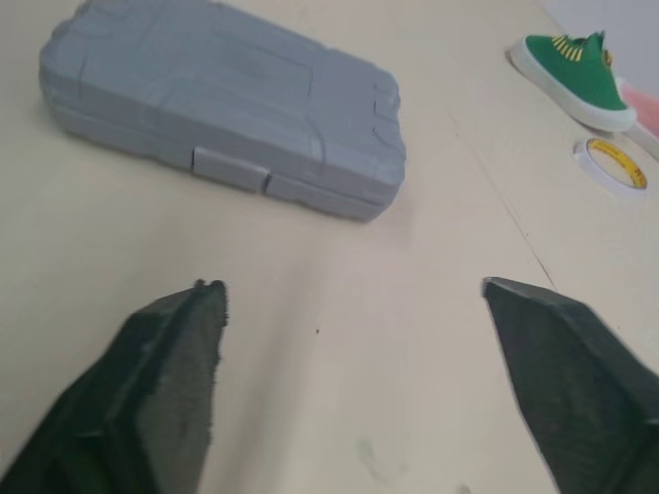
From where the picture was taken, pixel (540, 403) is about 7.6 cm away.
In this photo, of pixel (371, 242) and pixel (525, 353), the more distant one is pixel (371, 242).
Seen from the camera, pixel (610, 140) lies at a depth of 48.2 cm.
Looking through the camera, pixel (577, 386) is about 6.6 cm away.
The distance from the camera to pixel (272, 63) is 24.3 cm.
